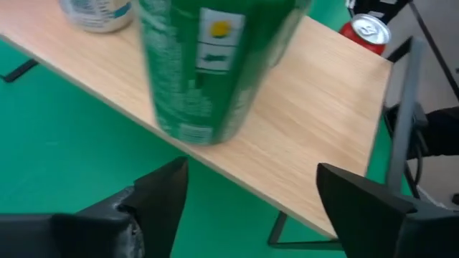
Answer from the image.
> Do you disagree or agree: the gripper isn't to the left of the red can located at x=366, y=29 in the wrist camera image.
disagree
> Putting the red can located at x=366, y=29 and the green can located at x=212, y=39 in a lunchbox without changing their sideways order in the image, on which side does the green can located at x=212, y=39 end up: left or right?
left
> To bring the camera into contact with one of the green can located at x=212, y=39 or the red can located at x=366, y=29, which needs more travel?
the red can
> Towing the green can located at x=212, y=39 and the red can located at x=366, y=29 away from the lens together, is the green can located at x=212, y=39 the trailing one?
yes
